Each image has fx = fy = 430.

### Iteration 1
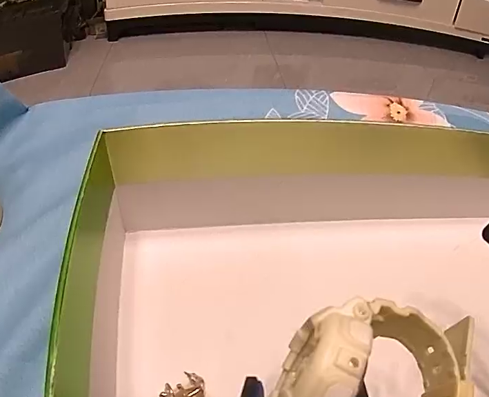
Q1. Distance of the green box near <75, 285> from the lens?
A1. 5.6 inches


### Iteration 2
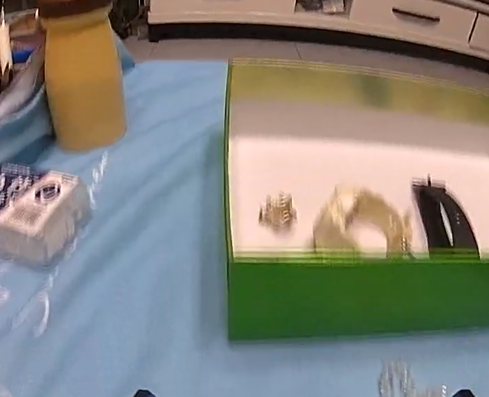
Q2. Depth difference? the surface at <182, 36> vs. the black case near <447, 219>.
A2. 59.2 inches

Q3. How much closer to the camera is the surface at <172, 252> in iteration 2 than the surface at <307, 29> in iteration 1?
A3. 55.3 inches

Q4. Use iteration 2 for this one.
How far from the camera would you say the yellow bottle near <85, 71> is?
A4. 12.5 inches

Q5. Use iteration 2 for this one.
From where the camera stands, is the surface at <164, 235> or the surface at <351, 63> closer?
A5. the surface at <164, 235>

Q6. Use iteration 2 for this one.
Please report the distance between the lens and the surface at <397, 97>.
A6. 13.5 inches

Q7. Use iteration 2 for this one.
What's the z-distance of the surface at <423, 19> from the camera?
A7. 65.8 inches

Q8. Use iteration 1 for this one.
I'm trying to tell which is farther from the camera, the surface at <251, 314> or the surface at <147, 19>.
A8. the surface at <147, 19>

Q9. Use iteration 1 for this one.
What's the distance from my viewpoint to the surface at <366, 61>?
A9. 60.1 inches

